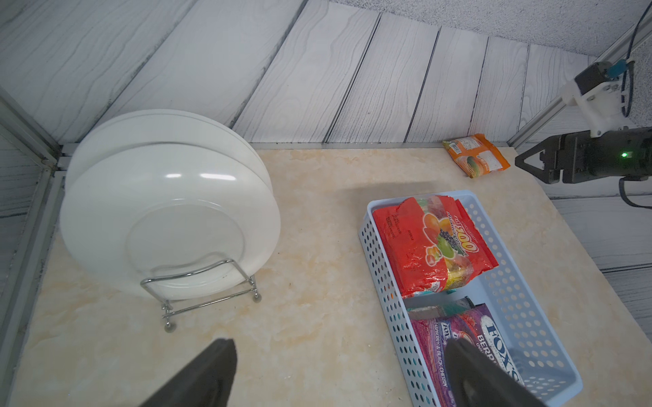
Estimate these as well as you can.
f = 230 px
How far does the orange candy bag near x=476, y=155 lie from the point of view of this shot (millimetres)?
629 millimetres
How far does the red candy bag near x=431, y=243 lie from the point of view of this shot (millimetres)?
340 millimetres
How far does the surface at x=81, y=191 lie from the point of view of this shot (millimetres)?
189 millimetres
